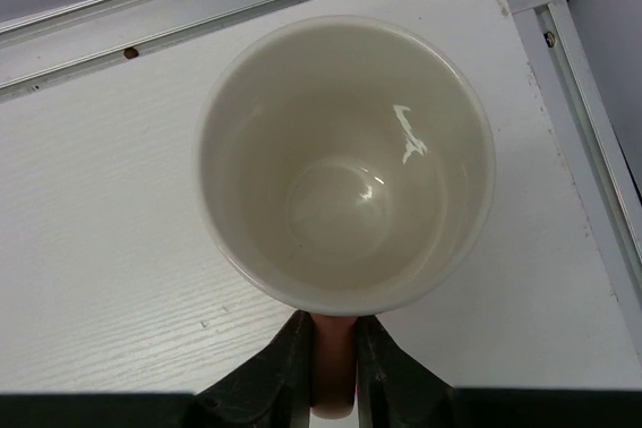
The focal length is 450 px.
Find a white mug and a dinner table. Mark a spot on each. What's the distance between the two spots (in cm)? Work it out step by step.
White mug: pixel (344, 203), depth ≈ 16.3 cm
Dinner table: pixel (88, 225), depth ≈ 21.8 cm
Gap in the image plane ≈ 12.5 cm
Depth gap = 21.8 - 16.3 = 5.5 cm
Total distance = sqrt(gap in the image plane^2 + depth gap^2) = sqrt(12.5^2 + 5.5^2) = 13.7 cm
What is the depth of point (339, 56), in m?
0.132
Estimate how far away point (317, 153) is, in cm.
15.9
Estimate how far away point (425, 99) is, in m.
0.134
